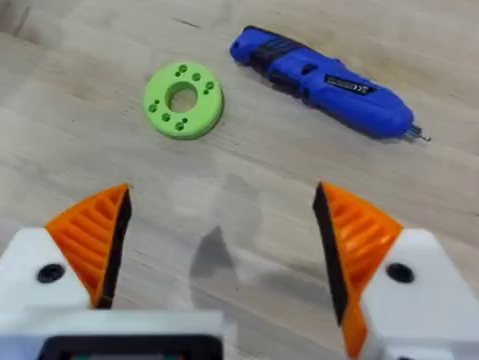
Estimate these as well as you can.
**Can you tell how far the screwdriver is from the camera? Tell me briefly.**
Depth: 0.372 metres.

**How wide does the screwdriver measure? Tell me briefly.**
0.051 metres, roughly.

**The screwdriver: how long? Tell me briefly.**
It's 0.233 metres long.

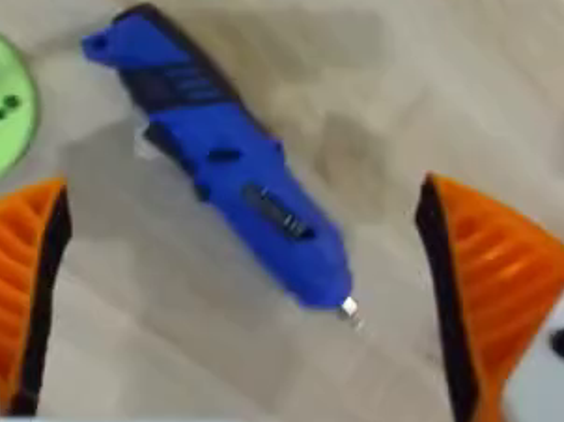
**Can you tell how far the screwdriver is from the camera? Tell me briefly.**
Depth: 0.361 metres.

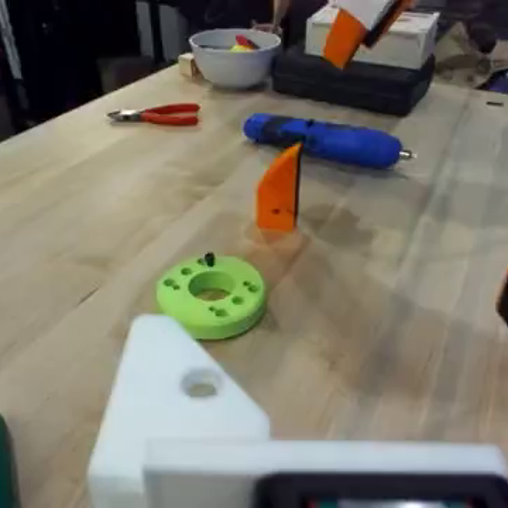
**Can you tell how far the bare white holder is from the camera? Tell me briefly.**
Depth: 0.127 metres.

